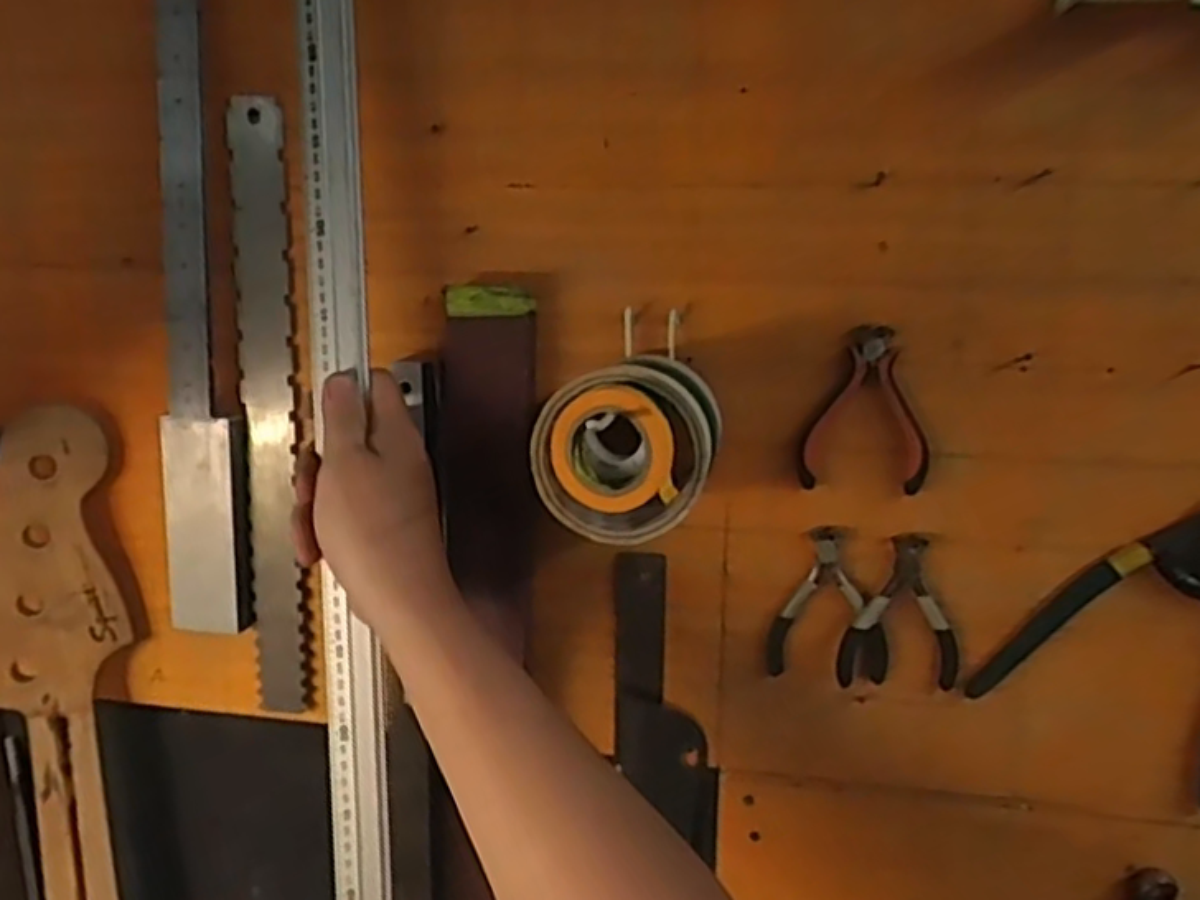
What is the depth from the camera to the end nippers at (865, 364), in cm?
55.6
